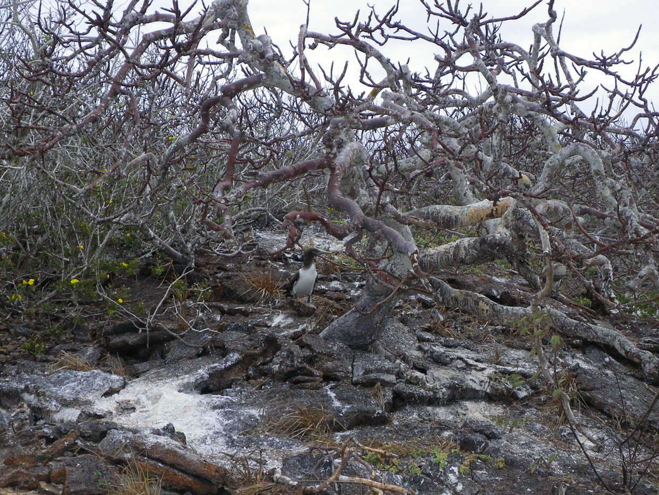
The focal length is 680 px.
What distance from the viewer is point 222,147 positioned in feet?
17.6

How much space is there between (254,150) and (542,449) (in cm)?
285

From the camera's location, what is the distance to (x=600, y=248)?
3.12 metres

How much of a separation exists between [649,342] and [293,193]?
396 cm

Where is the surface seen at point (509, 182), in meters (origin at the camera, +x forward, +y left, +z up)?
(5.31, -1.42, 0.51)

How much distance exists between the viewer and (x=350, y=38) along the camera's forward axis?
4020 mm

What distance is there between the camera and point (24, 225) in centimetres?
526

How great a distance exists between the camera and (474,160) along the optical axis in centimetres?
426

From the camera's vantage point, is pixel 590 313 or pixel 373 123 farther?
pixel 590 313

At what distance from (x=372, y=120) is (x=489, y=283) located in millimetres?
2736

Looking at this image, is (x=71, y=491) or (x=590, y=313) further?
(x=590, y=313)

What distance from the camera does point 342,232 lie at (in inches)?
127

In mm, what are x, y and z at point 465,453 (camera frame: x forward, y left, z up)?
(3667, -732, -1102)

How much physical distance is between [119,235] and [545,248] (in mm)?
3754

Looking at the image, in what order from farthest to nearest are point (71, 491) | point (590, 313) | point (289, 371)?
point (590, 313) > point (289, 371) > point (71, 491)

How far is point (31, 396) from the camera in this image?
13.4 ft

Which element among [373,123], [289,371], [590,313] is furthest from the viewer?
[590,313]

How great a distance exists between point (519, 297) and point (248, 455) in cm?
294

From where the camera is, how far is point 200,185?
21.1 ft

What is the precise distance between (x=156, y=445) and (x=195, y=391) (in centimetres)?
110

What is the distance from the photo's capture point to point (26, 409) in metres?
4.01

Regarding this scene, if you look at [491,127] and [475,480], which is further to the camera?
[491,127]

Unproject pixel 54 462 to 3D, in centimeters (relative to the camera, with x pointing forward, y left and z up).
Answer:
(326, 131, -102)
